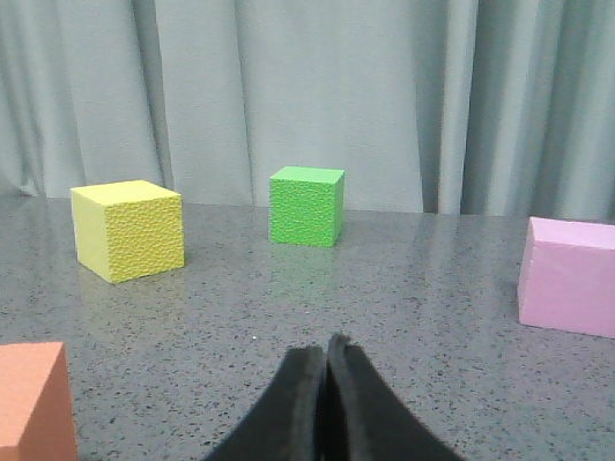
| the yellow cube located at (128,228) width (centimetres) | 8 |
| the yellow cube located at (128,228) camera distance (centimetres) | 41 |
